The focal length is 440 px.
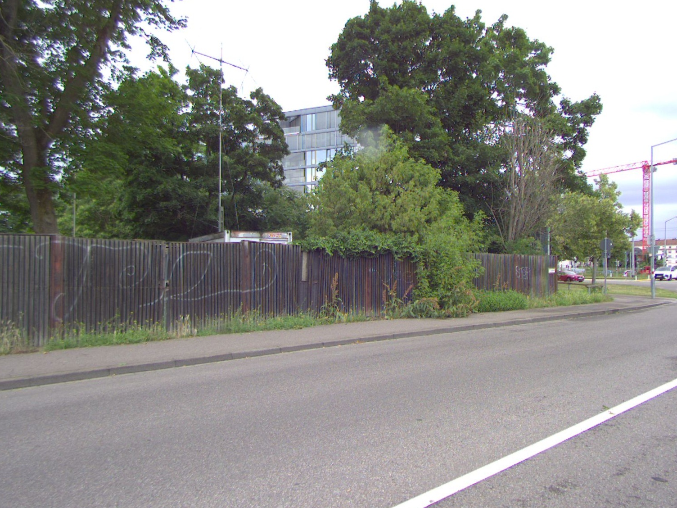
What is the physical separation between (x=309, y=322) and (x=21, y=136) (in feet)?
40.2

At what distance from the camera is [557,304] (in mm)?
17312

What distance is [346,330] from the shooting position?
10.1 meters

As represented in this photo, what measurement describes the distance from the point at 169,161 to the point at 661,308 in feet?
86.0

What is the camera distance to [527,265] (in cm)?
1889

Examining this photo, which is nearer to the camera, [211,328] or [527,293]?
[211,328]

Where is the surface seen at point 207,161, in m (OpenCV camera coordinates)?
(-8.29, -5.63, 27.97)

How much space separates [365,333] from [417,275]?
207 inches

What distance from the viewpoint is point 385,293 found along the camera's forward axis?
45.2 feet

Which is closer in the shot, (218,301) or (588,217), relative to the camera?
(218,301)

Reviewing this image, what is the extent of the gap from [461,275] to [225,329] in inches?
306

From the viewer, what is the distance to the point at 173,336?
29.6ft

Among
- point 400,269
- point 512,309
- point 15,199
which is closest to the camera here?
point 400,269

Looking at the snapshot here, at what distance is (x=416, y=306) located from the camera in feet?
44.5

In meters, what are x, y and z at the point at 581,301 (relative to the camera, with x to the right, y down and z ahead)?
(10.01, 1.90, 18.58)

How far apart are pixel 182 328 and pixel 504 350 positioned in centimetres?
662

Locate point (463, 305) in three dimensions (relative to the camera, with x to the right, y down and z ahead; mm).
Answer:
(3875, 1538, 13885)

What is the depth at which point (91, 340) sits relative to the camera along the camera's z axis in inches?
325

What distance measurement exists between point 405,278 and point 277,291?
15.9 ft

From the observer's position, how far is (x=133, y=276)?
29.6 feet

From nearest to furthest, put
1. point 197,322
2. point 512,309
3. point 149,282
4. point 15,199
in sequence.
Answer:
point 149,282 < point 197,322 < point 512,309 < point 15,199

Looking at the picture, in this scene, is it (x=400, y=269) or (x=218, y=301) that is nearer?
(x=218, y=301)

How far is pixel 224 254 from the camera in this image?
33.9 ft
